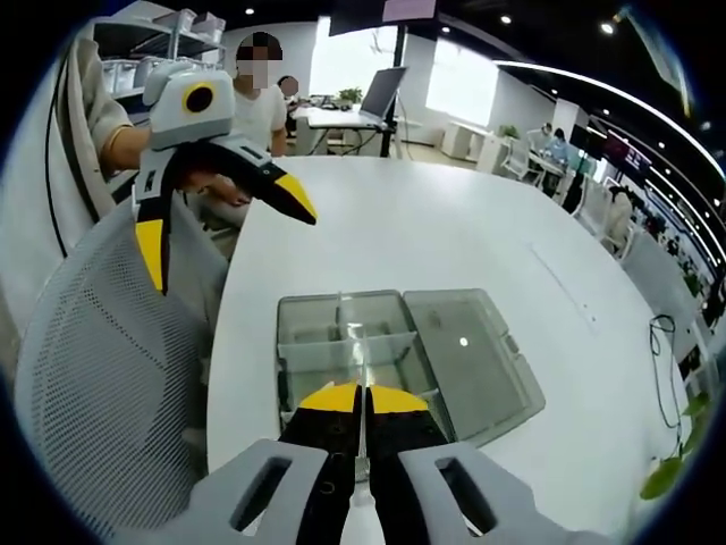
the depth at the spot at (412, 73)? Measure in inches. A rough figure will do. 132 inches
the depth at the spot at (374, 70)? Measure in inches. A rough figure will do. 126 inches
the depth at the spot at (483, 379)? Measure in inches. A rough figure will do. 7 inches
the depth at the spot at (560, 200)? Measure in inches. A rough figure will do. 110 inches
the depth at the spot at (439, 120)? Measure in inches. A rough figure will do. 156 inches
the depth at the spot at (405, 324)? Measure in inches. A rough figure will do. 9 inches
